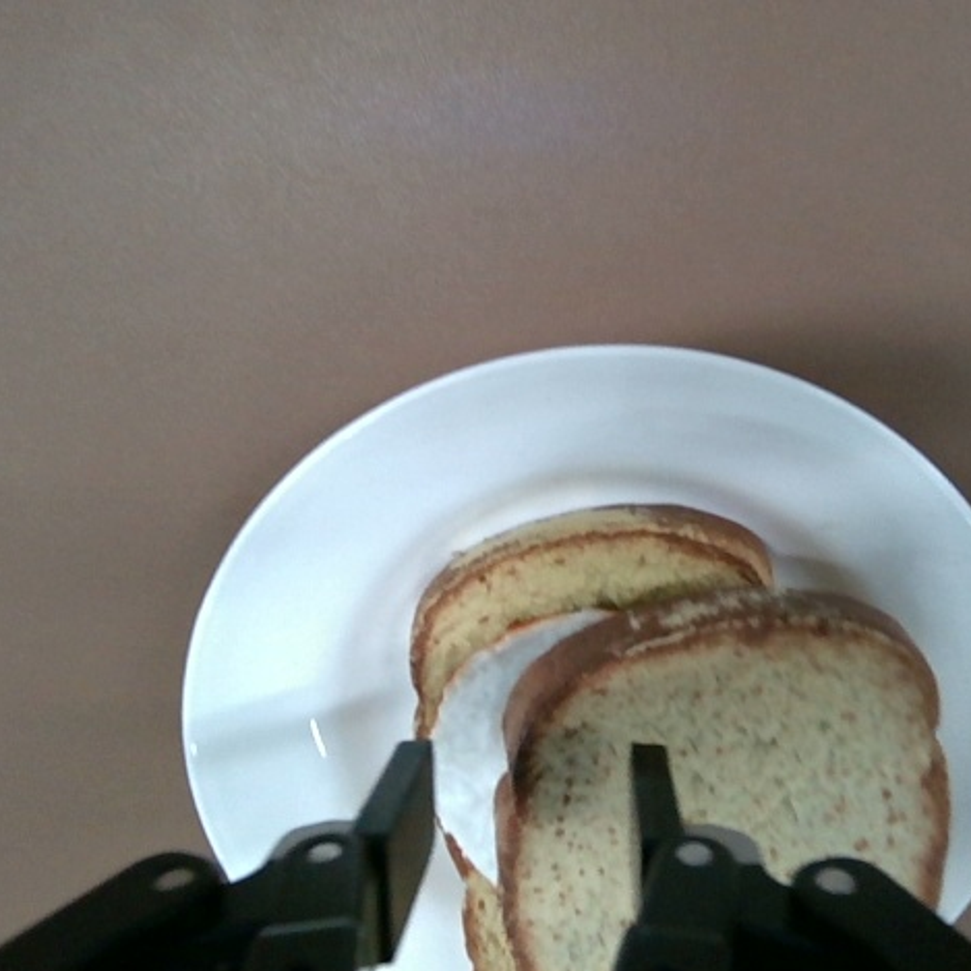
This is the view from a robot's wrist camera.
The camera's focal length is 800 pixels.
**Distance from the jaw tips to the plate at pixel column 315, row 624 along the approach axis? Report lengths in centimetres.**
4.7 cm

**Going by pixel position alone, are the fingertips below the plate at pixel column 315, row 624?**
Yes

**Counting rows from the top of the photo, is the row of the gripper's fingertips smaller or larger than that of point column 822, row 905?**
Smaller

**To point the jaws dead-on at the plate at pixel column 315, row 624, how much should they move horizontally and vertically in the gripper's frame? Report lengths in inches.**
Left: 2.3 in, up: 0.9 in

